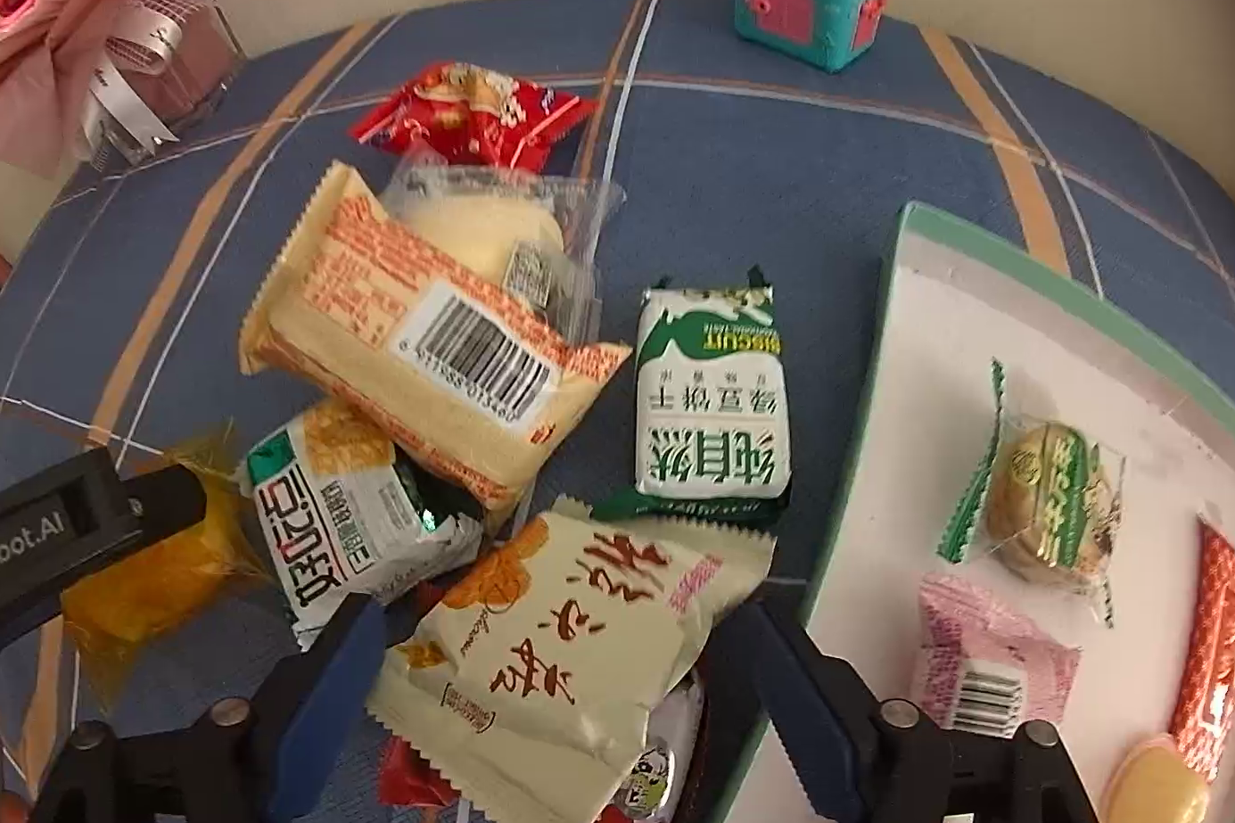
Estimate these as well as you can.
> Sanity check: how long is the barcode seen at [462, 343] really (centimetres)? Digits only.
3.2
> depth of the orange cake packet seen at [358, 307]
(Unit: centimetres) Digits only.
12.5
> Give the depth of the red crinkled snack pouch seen at [472, 114] relative to the camera. (Unit: centimetres) Digits only.
18.0
